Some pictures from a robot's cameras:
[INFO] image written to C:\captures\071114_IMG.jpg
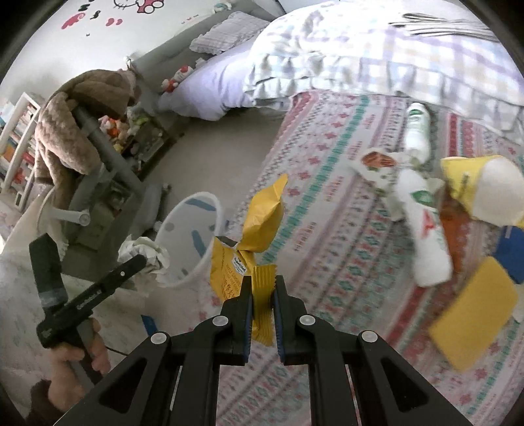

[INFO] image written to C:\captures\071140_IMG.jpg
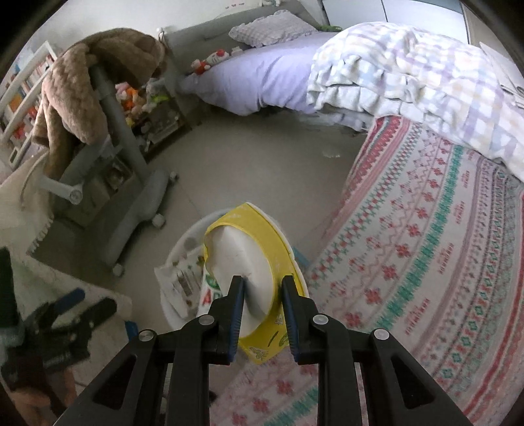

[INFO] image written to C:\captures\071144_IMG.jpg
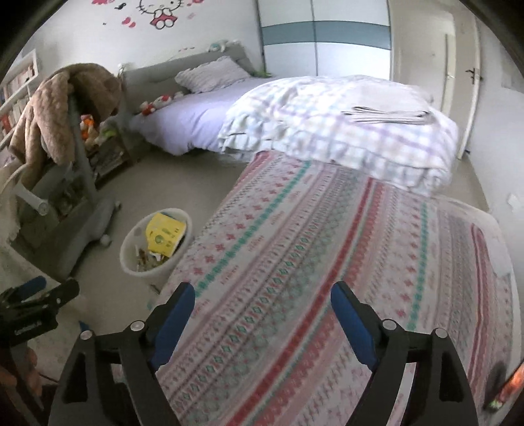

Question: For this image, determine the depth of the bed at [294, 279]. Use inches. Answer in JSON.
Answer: {"answer_in": 11.4}

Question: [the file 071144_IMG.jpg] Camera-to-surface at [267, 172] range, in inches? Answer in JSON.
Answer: {"answer_in": 18.9}

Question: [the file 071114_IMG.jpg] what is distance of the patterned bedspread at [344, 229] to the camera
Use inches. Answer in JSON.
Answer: {"answer_in": 8.0}

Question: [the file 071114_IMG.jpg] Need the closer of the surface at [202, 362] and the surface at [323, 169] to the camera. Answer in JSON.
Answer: {"answer": "surface at [202, 362]"}

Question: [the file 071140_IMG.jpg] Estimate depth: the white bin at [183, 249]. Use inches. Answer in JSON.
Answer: {"answer_in": 11.2}

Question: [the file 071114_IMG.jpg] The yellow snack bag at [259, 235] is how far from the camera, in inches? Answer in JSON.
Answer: {"answer_in": 4.9}

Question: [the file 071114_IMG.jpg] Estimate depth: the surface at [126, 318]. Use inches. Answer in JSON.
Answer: {"answer_in": 22.6}

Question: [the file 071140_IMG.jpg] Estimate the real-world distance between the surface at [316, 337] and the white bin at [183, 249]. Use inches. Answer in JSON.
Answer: {"answer_in": 10.1}

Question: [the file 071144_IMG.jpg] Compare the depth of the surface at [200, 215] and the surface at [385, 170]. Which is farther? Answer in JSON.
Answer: {"answer": "surface at [200, 215]"}

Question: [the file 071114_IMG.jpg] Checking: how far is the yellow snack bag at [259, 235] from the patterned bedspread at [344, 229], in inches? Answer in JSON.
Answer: {"answer_in": 4.6}

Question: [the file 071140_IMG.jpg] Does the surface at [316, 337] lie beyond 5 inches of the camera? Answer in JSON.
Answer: {"answer": false}

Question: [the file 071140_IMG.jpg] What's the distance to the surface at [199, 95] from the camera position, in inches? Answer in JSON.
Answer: {"answer_in": 39.2}

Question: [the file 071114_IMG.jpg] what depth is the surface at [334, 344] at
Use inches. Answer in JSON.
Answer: {"answer_in": 2.4}

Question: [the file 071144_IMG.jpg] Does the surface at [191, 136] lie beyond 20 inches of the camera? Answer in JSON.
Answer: {"answer": true}

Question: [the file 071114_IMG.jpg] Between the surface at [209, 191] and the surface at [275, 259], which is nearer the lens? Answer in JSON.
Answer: {"answer": "surface at [275, 259]"}

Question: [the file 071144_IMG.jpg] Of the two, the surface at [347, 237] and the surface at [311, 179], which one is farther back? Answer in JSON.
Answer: {"answer": "surface at [311, 179]"}

